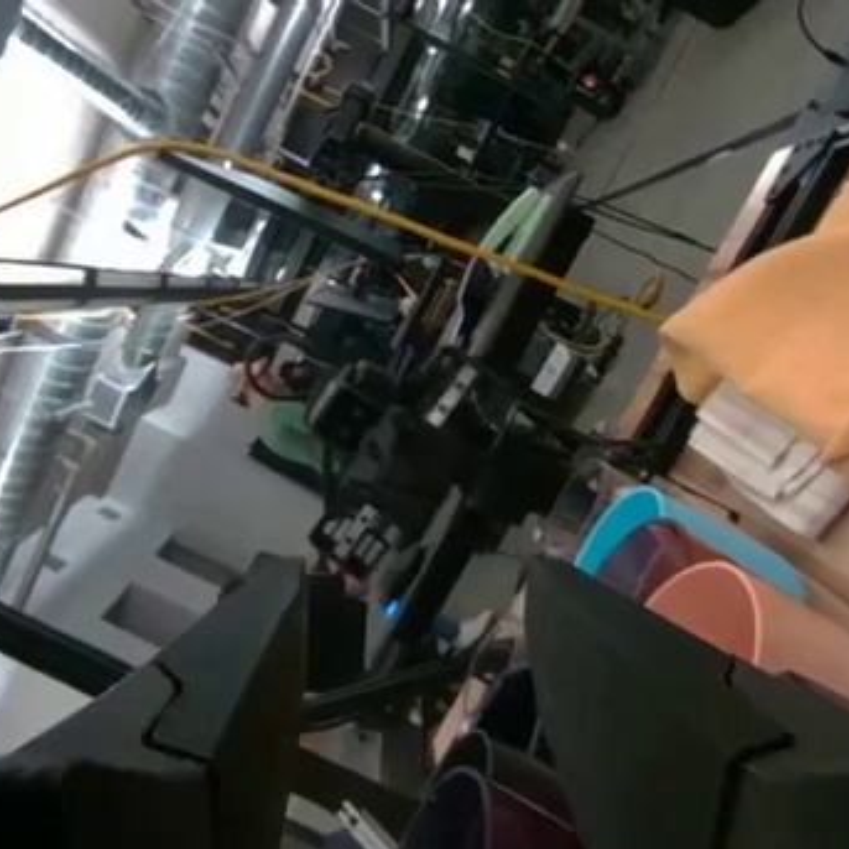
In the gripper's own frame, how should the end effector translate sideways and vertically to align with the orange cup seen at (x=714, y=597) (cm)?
9.8cm to the right, 6.8cm down

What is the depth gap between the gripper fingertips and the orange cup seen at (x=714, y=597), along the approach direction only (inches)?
4.3in

